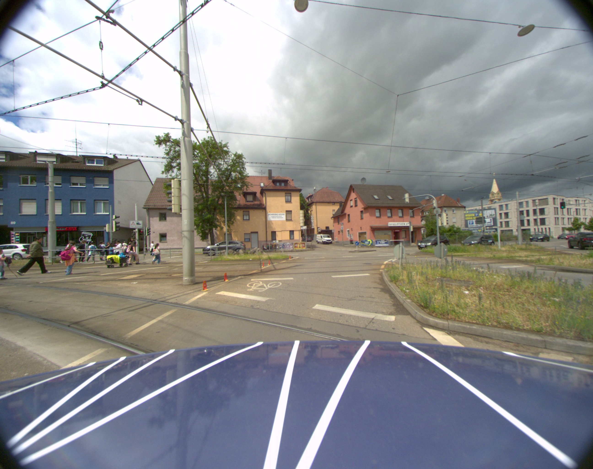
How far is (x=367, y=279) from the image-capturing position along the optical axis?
7849 millimetres

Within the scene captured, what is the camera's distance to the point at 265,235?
2887 centimetres

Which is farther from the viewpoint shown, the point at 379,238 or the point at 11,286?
the point at 379,238

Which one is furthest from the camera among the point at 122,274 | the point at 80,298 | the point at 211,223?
the point at 211,223

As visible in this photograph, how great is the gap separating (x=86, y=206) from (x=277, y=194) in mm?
22466

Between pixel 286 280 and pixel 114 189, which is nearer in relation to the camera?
pixel 286 280

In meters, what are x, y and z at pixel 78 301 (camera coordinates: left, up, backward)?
(5.83, -1.73, -5.53)

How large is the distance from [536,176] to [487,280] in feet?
37.5

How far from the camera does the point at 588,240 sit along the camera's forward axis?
718 inches

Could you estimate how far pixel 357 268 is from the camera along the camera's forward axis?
10.8m

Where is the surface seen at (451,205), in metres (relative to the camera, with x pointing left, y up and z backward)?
(-48.45, 10.04, -65.74)

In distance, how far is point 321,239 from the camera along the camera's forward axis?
4316 cm

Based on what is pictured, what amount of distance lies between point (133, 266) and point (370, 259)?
1550cm

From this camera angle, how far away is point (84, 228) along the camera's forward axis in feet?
79.6

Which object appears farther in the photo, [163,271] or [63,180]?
[63,180]

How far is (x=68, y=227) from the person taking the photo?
23482 millimetres

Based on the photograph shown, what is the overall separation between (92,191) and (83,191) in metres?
0.97

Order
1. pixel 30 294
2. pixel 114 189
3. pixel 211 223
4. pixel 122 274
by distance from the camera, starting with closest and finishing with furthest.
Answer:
1. pixel 30 294
2. pixel 122 274
3. pixel 211 223
4. pixel 114 189

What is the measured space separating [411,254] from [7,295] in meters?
22.2

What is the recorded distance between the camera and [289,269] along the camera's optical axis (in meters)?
10.9

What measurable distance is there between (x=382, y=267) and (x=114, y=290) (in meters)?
11.4

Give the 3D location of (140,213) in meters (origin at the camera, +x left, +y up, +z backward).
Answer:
(23.18, 3.41, -30.63)

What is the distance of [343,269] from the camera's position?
33.9 ft
